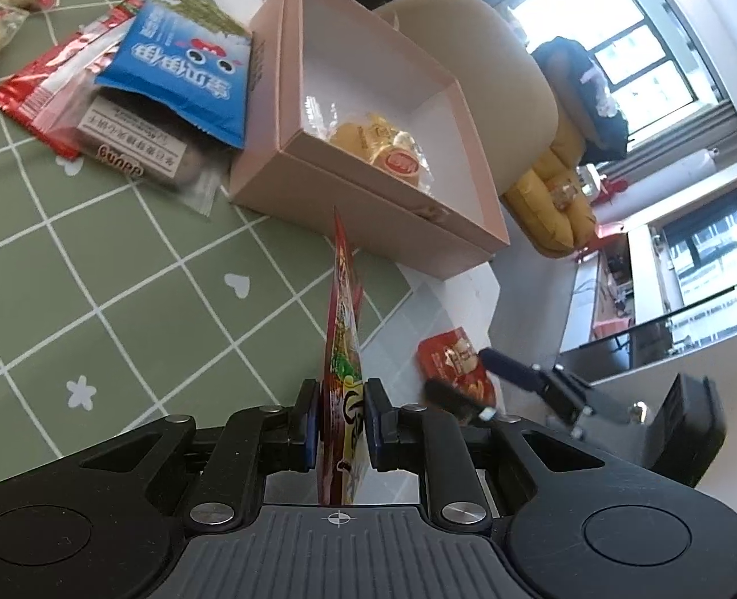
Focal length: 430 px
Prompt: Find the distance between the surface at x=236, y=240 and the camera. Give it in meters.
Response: 0.220 m

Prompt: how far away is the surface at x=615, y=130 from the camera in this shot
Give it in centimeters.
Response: 194.8 cm

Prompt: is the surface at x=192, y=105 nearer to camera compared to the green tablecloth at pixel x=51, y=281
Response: no

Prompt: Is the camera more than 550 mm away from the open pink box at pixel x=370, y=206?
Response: no

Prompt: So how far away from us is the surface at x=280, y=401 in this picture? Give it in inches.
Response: 8.2 in

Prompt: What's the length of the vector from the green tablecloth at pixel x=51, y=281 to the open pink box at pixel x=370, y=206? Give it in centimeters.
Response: 17.5 cm

